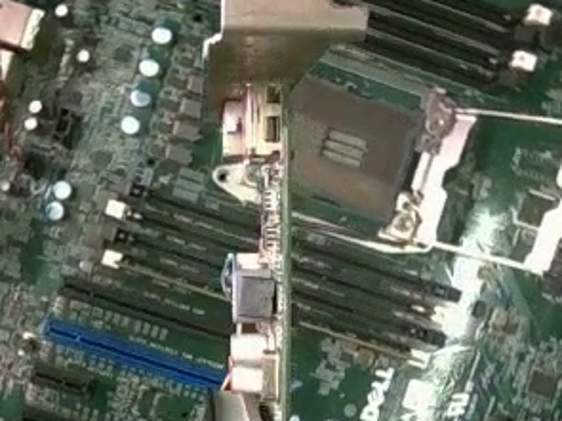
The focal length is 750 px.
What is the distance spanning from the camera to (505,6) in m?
0.351

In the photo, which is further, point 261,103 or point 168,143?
point 168,143

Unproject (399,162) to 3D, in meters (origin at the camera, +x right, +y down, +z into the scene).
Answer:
(0.051, -0.020, 0.341)

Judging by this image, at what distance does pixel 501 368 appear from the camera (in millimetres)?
346

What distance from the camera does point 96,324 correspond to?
32.4cm

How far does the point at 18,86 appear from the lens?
31.5cm

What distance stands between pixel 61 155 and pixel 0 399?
0.112 meters

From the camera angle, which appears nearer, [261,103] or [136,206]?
[261,103]

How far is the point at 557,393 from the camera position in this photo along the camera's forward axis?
13.73 inches

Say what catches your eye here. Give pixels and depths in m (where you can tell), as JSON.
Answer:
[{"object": "CPU socket", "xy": [361, 157], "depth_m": 0.340}, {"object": "gpu", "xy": [248, 280]}, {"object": "green motherboard", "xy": [496, 374], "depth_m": 0.345}]

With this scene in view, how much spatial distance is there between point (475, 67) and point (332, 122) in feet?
0.225

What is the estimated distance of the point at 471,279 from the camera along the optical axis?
345 millimetres

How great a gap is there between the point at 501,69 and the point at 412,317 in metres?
0.115

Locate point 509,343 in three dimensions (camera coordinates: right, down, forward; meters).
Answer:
(0.103, 0.061, 0.347)

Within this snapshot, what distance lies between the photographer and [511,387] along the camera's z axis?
0.346 metres

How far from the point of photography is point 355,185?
1.110ft

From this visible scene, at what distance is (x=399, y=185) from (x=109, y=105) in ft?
0.434
